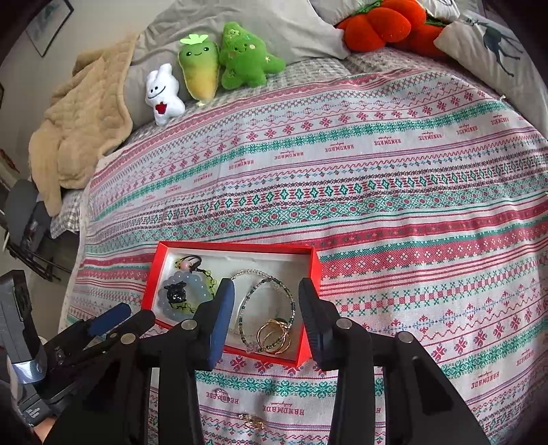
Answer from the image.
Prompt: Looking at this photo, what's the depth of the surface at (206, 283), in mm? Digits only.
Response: 204

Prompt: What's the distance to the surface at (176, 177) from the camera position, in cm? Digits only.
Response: 36.9

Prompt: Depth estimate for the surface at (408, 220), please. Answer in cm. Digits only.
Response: 19.3

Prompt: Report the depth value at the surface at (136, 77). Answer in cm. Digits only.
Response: 47.3

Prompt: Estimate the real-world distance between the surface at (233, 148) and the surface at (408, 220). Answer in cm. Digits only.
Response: 27.6

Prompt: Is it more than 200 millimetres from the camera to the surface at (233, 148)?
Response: Yes

